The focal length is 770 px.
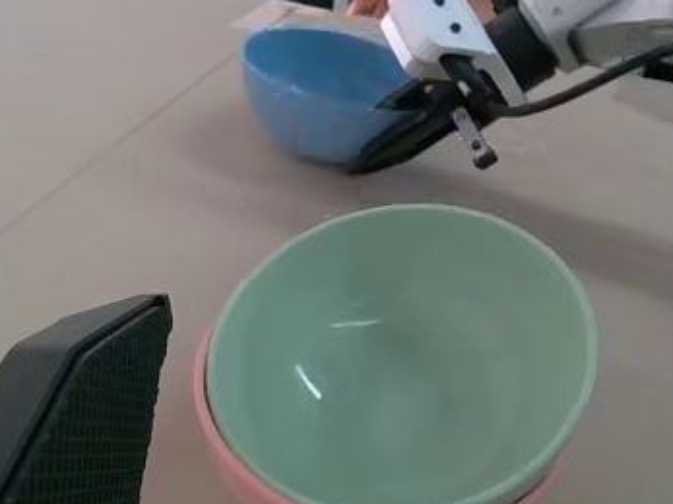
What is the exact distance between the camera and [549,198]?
0.490m

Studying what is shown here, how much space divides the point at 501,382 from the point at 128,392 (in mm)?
212

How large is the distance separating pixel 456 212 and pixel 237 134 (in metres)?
0.262

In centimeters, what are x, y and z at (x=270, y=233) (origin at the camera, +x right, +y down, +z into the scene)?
(-3.6, -1.0, 42.9)

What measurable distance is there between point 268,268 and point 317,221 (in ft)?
0.525

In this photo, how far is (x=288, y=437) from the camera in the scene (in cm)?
27.6

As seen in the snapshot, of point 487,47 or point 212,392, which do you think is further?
point 487,47

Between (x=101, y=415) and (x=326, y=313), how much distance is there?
0.735 feet

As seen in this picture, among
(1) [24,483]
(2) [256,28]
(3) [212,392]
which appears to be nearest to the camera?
(1) [24,483]

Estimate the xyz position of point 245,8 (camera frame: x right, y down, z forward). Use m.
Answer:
(-0.089, -0.239, 0.759)

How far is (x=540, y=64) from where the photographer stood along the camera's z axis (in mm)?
426

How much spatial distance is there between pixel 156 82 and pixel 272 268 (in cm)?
34.1

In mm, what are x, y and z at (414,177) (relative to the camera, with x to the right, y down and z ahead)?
(50, -48, 493)

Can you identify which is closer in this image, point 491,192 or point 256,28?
point 491,192

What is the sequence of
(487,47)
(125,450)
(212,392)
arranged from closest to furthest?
(125,450) → (212,392) → (487,47)

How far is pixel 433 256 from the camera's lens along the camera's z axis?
29.9cm

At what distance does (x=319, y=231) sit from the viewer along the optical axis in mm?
294

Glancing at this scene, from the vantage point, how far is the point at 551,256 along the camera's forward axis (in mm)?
272

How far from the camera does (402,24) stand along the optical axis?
0.394m

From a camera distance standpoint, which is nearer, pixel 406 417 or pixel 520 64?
pixel 406 417

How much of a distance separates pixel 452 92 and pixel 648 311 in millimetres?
157

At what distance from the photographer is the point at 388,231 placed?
0.300m

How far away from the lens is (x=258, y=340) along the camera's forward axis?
10.97 inches
